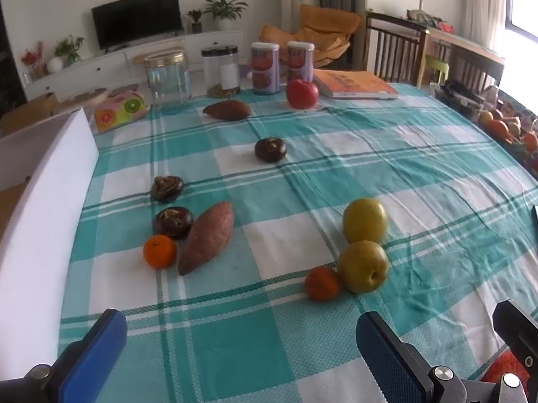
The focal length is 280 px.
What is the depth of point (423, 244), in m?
0.276
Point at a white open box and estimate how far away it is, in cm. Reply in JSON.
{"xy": [16, 223], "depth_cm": 19.2}
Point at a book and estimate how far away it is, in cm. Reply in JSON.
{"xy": [355, 84], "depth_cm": 57.9}
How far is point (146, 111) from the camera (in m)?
0.527
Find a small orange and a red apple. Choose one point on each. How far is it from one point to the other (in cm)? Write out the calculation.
Small orange: at (322, 283), depth: about 22.9 cm
Red apple: at (301, 93), depth: about 49.5 cm
Offset in the image plane: about 32.1 cm
Depth offset = 49.5 - 22.9 = 26.6 cm
Distance = sqrt(offset in the image plane^2 + depth offset^2) = sqrt(32.1^2 + 26.6^2) = 41.7 cm
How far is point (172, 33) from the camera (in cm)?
222.4
